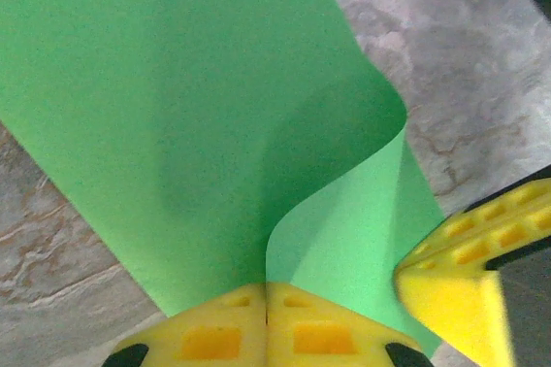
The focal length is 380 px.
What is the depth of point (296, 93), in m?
0.114
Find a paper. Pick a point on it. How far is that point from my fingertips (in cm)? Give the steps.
Where the fingertips would meet: at (264, 305), depth ~ 9.3 cm
Paper: at (179, 73), depth ~ 9.7 cm
Forward = object depth - fingertip depth = 9.7 - 9.3 = 0.4 cm
Right of the fingertips ~ -2.1 cm
Down from the fingertips ~ -5.8 cm
Distance = sqrt(forward**2 + right**2 + down**2) = sqrt(0.4**2 + (-2.1)**2 + (-5.8)**2) = 6.2 cm
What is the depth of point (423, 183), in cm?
14.2
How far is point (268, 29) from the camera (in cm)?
11.0
